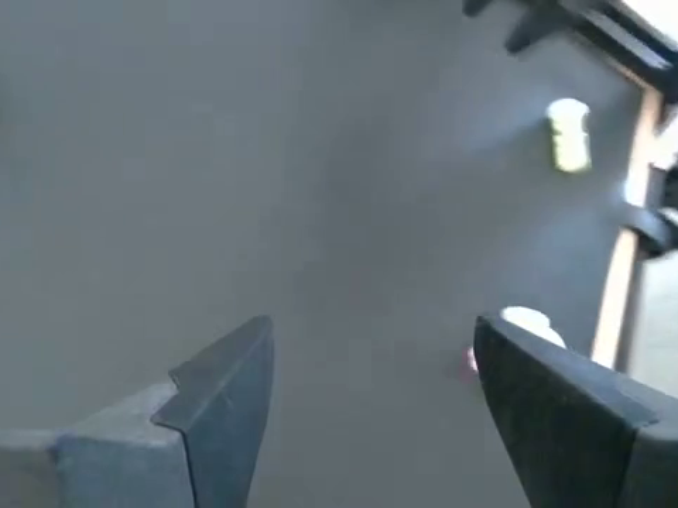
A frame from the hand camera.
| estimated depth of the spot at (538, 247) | 387 millimeters |
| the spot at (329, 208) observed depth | 329 millimeters |
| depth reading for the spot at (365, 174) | 351 millimeters |
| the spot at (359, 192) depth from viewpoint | 343 millimeters |
